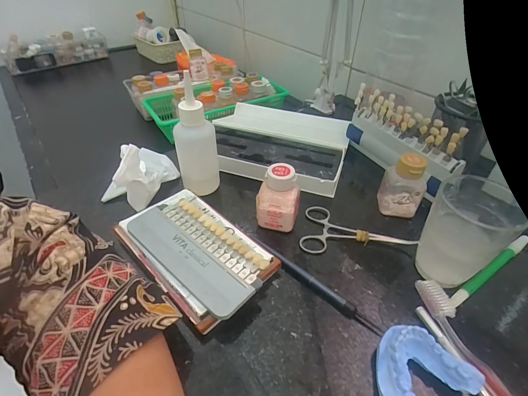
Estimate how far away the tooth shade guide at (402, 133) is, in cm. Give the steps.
Opposite edges: (352, 114), (465, 168)
Actual size ≈ 17.1 cm
Size in the image = √((465 - 352)² + (168 - 114)²) = 125 px
Focal length ≈ 300 px
Depth = focal length · actual size / size in the image = 300 · 17.1 / 125 = 41.0 cm
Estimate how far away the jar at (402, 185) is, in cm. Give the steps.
Opposite edges: (415, 153), (392, 216)
Actual size ≈ 7.9 cm
Size in the image = √((415 - 392)² + (216 - 153)²) = 67 px
Depth = focal length · actual size / size in the image = 300 · 7.9 / 67 = 35.4 cm
